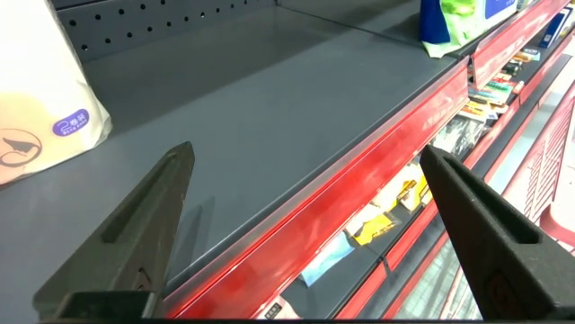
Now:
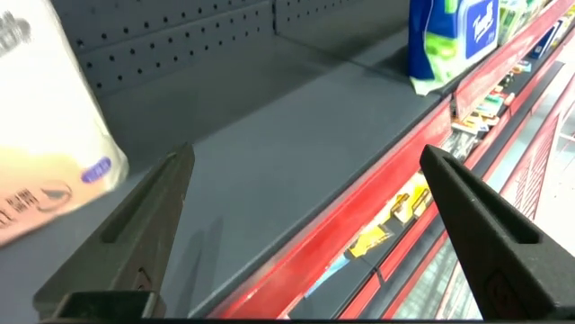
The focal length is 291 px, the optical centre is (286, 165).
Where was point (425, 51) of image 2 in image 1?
[441, 8]
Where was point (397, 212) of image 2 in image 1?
[404, 200]
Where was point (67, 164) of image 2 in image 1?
[35, 112]
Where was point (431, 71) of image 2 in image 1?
[447, 32]
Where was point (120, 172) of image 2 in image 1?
[102, 130]
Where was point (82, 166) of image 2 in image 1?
[53, 115]
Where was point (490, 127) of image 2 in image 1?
[499, 115]
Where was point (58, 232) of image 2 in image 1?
[25, 191]
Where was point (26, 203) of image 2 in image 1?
out of view
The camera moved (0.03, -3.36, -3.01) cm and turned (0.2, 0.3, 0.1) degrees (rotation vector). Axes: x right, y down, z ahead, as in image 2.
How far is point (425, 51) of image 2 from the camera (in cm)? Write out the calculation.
In image 1: (441, 8)
Lens distortion: small
With the camera's turn undone = (441, 8) rotated by (-0.2, -0.3, -0.1) degrees = (438, 9)
Disparity in y = 9 − 51 = -42 px
Pixels from centre = 9 − 165 = -156 px
Depth = (focal length × move down − pixels from centre × move ahead) ÷ disparity = (291 × (-3.36) − (-156) × (-3.01)) ÷ (-42) = (-977.76 − 469.56) ÷ (-42) = -1447.32 ÷ (-42) = 34.5 cm
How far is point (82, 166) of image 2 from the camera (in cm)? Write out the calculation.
In image 1: (53, 115)
Lens distortion: small
With the camera's turn undone = (53, 115) rotated by (-0.2, -0.3, -0.1) degrees = (51, 116)
Disparity in y = 116 − 166 = -50 px
Pixels from centre = 116 − 165 = -49 px
Depth = (focal length × move down − pixels from centre × move ahead) ÷ disparity = (291 × (-3.36) − (-49) × (-3.01)) ÷ (-50) = (-977.76 − 147.49) ÷ (-50) = -1125.25 ÷ (-50) = 22.5 cm
